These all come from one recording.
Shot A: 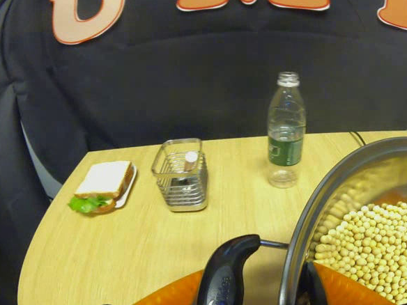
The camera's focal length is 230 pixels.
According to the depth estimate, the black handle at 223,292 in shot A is 8.6 centimeters from the camera.
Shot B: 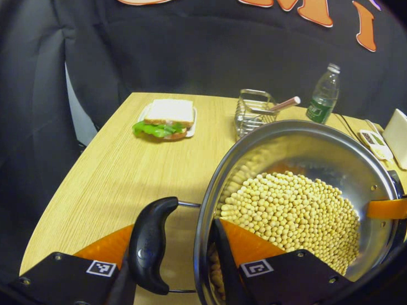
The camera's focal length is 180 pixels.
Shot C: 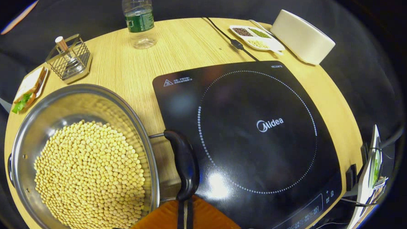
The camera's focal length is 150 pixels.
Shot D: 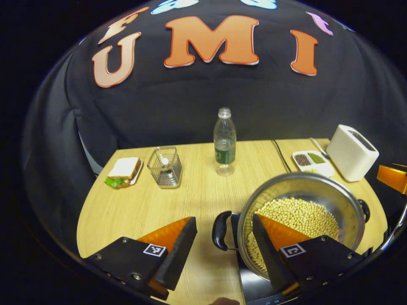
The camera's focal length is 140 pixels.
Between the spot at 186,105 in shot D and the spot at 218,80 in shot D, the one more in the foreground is the spot at 218,80 in shot D.
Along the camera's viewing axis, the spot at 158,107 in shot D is 53.9 centimeters out.
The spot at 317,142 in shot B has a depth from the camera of 19.0 centimeters.
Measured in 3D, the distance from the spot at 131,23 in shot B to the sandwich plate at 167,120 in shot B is 43.1 centimeters.
